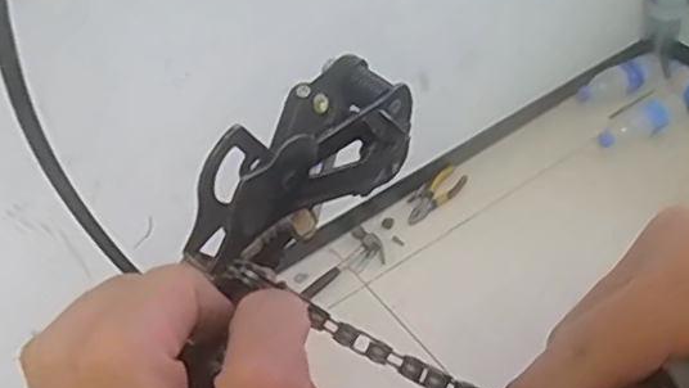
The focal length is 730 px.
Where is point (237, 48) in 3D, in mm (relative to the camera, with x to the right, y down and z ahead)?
(-145, -207, 1068)

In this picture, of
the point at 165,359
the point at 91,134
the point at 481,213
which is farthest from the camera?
the point at 481,213

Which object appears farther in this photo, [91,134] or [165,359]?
[91,134]

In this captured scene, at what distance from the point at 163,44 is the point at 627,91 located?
1.08 metres

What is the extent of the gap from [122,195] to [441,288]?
0.58 meters

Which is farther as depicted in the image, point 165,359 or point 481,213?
point 481,213

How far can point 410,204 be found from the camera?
57.42 inches

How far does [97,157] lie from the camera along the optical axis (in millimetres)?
1056

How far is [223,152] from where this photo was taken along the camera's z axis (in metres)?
0.22

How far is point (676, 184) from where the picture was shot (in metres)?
1.43

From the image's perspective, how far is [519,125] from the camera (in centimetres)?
161.4

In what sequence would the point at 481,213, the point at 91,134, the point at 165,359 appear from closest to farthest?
the point at 165,359
the point at 91,134
the point at 481,213

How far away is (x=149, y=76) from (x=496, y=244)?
2.367 ft

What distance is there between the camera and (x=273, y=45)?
110.8cm

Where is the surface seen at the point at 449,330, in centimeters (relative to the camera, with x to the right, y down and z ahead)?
(19.4, 24.5, 129.7)

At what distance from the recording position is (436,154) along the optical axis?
1.52 meters

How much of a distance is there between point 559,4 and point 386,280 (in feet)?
2.43

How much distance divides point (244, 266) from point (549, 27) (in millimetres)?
1485

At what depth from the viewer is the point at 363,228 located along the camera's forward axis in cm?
141.4

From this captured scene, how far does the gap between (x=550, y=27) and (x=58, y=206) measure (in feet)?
3.52

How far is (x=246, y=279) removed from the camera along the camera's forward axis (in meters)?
0.24

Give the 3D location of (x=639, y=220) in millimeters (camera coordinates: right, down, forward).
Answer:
(597, 53, 1408)
